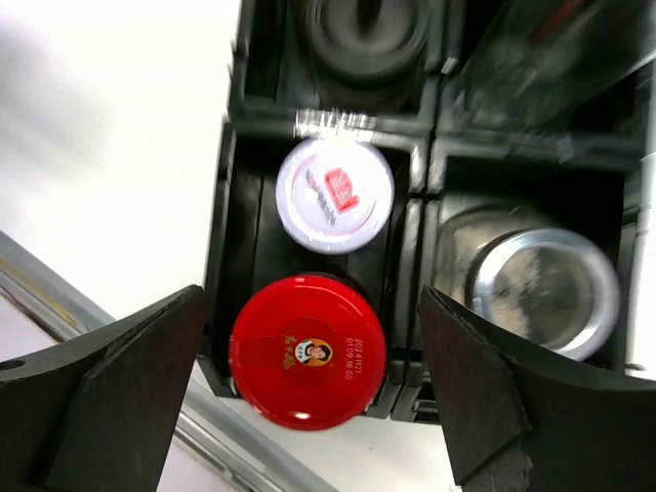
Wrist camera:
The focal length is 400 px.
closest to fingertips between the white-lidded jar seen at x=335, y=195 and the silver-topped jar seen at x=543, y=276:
The white-lidded jar
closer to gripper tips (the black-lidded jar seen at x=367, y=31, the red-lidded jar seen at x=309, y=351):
The red-lidded jar
